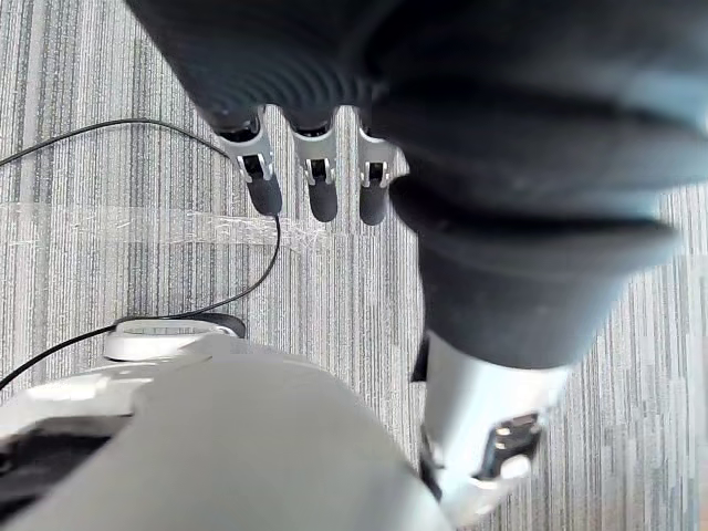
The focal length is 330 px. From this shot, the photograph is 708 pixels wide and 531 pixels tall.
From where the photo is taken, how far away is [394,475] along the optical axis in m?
0.073

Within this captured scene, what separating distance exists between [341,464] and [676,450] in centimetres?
145.3

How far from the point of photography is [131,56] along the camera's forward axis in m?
0.541

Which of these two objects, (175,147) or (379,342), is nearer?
(175,147)

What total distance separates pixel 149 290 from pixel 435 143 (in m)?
0.613

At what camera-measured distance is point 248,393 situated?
8.2 cm

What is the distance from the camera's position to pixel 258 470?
0.202ft

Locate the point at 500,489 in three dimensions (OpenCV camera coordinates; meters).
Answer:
(0.039, 0.062, 0.096)

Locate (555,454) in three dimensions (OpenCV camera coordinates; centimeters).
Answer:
(47.3, 44.4, 82.3)

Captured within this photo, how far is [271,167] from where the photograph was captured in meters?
0.139

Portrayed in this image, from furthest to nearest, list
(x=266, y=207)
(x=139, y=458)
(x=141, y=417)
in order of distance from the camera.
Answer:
(x=266, y=207)
(x=141, y=417)
(x=139, y=458)

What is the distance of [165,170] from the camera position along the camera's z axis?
21.88 inches

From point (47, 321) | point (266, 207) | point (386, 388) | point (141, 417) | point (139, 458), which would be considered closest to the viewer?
point (139, 458)

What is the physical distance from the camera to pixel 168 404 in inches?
3.08

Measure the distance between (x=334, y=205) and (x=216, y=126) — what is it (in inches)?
3.90

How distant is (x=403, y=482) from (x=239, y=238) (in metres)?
0.570

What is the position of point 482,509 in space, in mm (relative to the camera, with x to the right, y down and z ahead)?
(36, 72, 101)

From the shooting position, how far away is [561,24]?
0.113 ft

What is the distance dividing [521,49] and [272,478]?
0.248 ft

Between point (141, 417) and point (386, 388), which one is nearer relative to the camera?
point (141, 417)

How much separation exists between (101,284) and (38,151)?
0.722 feet

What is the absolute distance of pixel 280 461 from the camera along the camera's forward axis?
6.3cm
